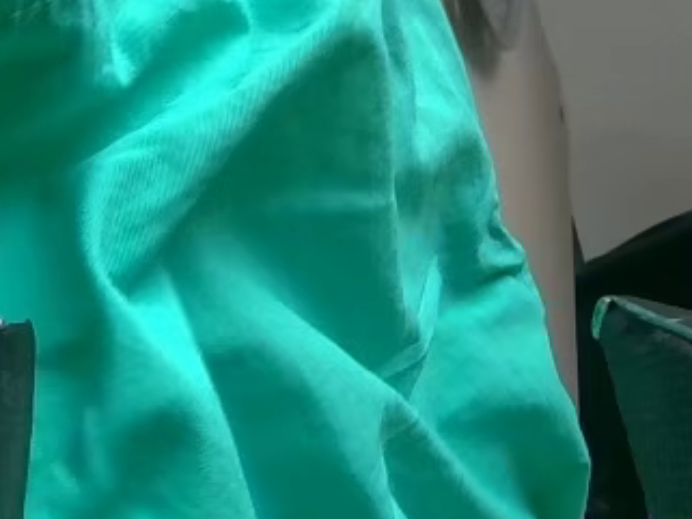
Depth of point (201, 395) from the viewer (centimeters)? 10.9
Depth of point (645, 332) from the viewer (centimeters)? 9.8
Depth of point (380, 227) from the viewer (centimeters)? 15.9
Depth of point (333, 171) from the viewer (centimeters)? 14.5
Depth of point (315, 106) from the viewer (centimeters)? 13.7
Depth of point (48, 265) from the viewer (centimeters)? 10.2
